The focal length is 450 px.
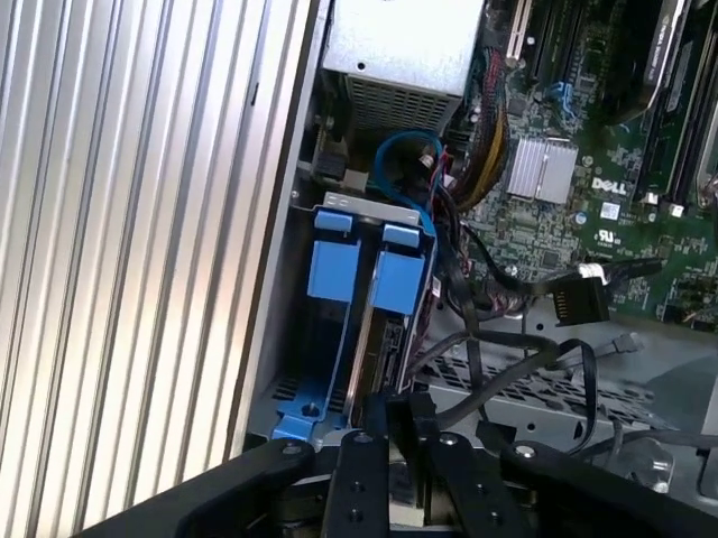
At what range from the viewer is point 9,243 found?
368 mm

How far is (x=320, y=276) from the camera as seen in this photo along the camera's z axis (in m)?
0.204

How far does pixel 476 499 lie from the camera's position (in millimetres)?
83

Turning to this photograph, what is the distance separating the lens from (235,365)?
0.371 metres

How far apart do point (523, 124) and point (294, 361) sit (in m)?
0.243

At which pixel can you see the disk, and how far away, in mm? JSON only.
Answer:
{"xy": [398, 275], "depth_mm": 203}

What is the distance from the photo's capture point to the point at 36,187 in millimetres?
363

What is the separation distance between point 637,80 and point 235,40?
0.290m

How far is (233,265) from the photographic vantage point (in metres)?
0.365

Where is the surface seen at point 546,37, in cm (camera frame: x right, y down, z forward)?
(13.6, -17.3, 32.0)

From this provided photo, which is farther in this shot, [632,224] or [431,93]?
[632,224]

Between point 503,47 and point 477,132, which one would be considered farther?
point 503,47

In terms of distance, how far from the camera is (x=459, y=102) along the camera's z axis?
19.4cm

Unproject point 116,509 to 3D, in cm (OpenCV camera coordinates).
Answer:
(-21.3, 20.6, 38.3)

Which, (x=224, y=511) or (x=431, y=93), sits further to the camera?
(x=431, y=93)

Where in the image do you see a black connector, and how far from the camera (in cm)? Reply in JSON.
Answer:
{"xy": [572, 296], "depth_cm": 13.7}

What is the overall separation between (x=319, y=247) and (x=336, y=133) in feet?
0.209

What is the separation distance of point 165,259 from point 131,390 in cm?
11.7

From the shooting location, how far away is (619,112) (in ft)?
0.917
